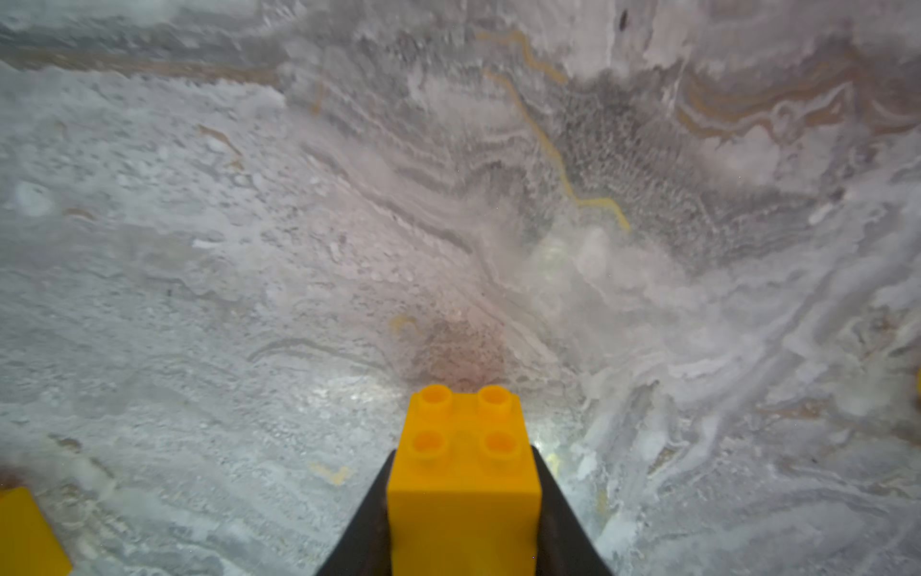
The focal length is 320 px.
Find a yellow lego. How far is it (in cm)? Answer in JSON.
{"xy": [465, 485], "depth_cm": 6.6}
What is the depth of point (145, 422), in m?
0.117
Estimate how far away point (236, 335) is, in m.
0.110
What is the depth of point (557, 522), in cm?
6.6
